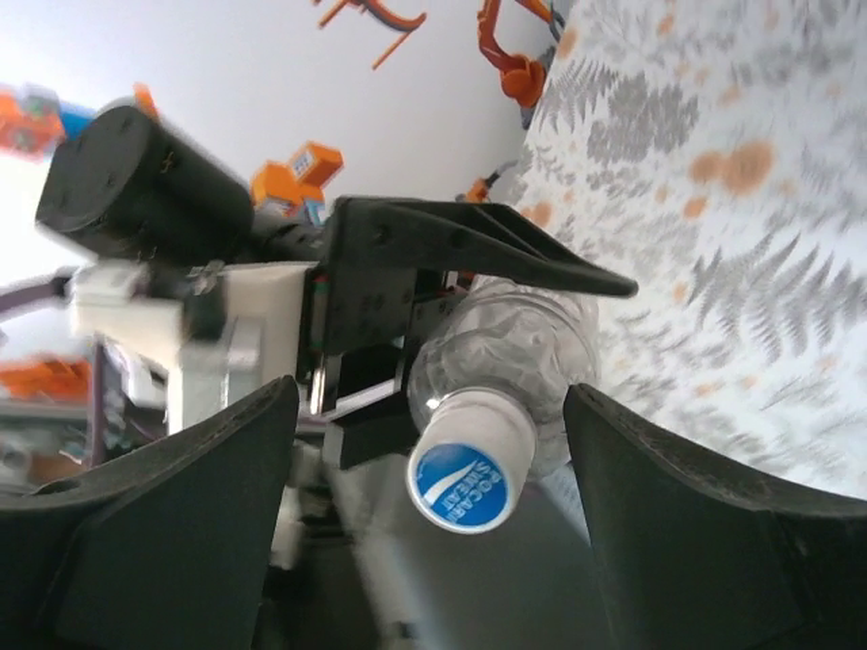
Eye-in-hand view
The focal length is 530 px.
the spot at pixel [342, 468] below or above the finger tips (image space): Below.
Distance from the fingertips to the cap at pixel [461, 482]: 3 centimeters.
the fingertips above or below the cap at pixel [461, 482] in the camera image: Above.
